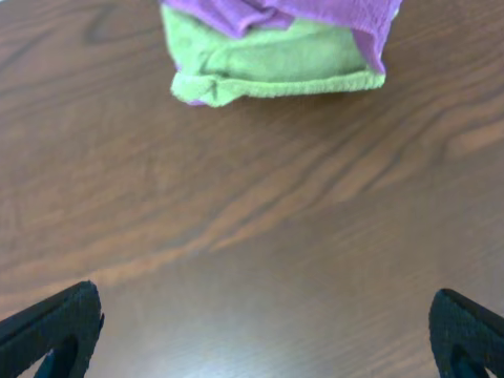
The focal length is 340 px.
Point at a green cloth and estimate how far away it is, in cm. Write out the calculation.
Pixel: (301, 59)
Edges: (170, 53), (383, 76)
Size in the image = sqrt((383 - 170)^2 + (76 - 53)^2) = 214 px
True size: about 18.4 cm
Depth = focal length * true size / size in the image = 340 * 18.4 / 214 = 29.2 cm
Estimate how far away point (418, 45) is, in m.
0.32
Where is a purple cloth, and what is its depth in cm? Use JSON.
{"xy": [374, 17], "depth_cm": 26.5}
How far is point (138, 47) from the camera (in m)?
0.35
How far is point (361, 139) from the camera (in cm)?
30.7
